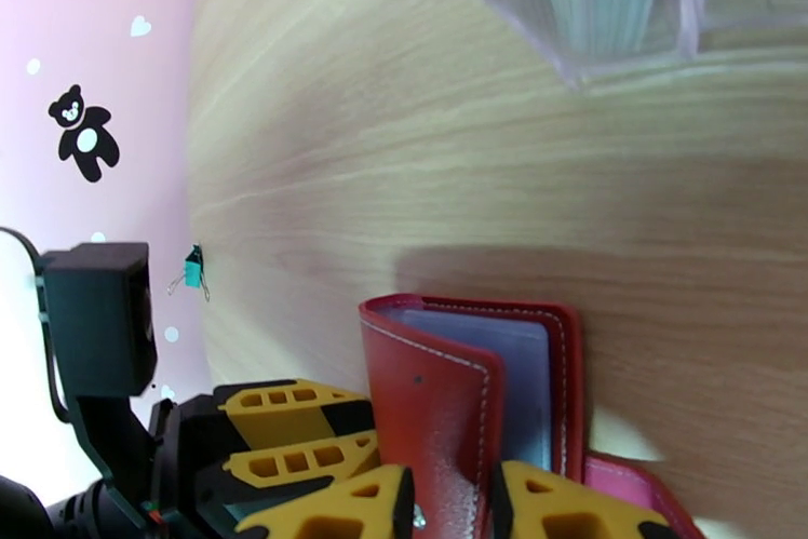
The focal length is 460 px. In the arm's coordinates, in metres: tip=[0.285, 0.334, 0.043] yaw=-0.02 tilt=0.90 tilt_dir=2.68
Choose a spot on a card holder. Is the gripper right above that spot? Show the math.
Card holder: at (432, 402)
Going straight down, the gripper lands at: (477, 471)
Gap right in the picture ≈ -0.016 m
Gap up in the picture ≈ 0.012 m
Picture right, in the arm's axes = (cos(yaw), sin(yaw)) = (cos(-0.02), sin(-0.02)) = (1.000, -0.020)
Picture up, in the arm's axes = (-sin(yaw), cos(yaw)) = (0.020, 1.000)
Move = gap right × picture right + gap up × picture up = -0.016 × (1.000, -0.020) + 0.012 × (0.020, 1.000) = (-0.016, 0.012) m
New position = tip + move = (0.285, 0.334) + (-0.016, 0.012) = (0.269, 0.346) m
Length of the move = √((-0.016)² + 0.012²) = 0.02000 m
Lined up (within 0.02 m)? 0.02000 ≥ 0.02, so no
